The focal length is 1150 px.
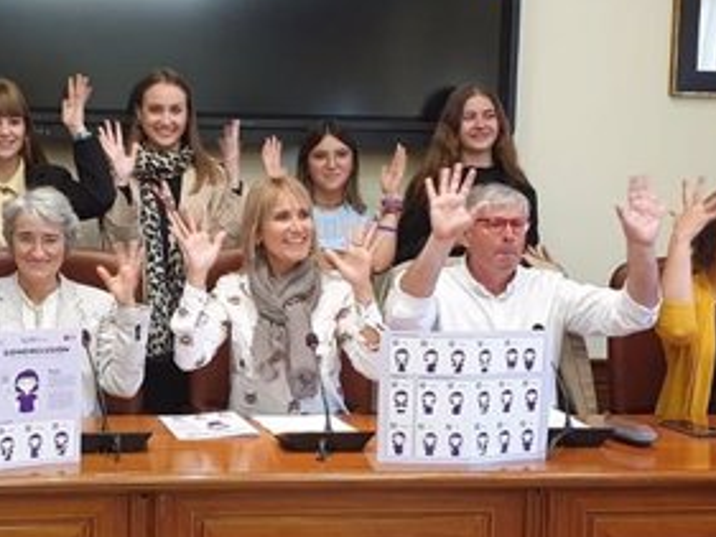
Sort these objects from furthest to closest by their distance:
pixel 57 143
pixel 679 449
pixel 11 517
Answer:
pixel 57 143
pixel 679 449
pixel 11 517

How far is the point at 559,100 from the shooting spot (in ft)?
13.6

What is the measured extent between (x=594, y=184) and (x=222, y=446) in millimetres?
2317

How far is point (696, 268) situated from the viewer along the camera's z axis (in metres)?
2.95

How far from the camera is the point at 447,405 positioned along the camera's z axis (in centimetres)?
218

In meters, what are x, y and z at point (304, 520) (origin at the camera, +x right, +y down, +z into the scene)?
(-0.10, 0.46, 2.11)

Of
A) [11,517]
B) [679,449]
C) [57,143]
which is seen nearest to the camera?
[11,517]

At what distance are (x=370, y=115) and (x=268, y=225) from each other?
136cm

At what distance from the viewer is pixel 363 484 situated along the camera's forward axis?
211cm

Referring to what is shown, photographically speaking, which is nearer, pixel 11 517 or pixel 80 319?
pixel 11 517

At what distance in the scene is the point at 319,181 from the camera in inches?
137

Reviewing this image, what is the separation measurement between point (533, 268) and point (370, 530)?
101cm

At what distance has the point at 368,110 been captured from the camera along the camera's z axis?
391cm

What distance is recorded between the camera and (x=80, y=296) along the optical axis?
2607mm

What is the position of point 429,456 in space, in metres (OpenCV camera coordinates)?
(0.13, 0.35, 2.18)

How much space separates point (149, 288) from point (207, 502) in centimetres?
115

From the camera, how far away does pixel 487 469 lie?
2.20m

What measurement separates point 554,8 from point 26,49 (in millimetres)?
1827

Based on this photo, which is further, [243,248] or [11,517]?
[243,248]

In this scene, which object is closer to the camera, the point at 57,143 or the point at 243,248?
the point at 243,248

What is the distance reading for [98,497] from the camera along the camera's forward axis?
6.62 feet

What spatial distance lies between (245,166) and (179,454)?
1851 millimetres

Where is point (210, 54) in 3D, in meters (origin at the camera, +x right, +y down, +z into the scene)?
(-0.49, -0.71, 3.76)
